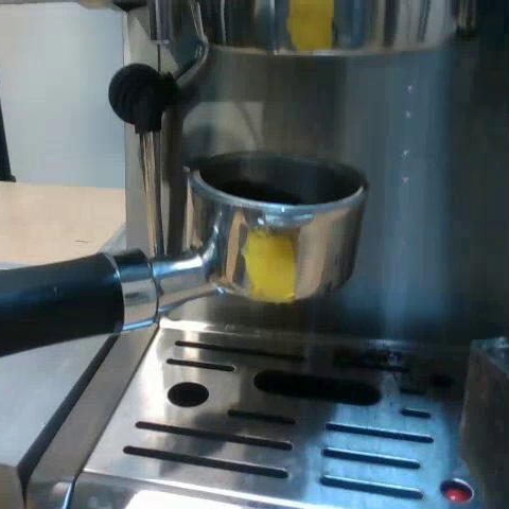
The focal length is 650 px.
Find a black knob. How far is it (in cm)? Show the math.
Location: (139, 93)
Edges: (112, 76), (164, 109)
Size in the image = √((164 - 112)² + (109 - 76)²) = 62 px
Physical size ≈ 2.8 cm
Depth = focal length · physical size / size in the image = 650 · 2.8 / 62 = 29.4 cm
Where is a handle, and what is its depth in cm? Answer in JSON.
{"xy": [1, 308], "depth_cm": 18.4}
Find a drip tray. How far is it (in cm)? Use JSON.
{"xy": [266, 423], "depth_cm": 27.8}
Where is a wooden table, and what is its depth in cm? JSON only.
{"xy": [12, 217], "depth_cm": 67.5}
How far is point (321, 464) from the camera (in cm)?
25.6
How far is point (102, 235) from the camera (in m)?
0.62
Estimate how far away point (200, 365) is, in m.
0.32
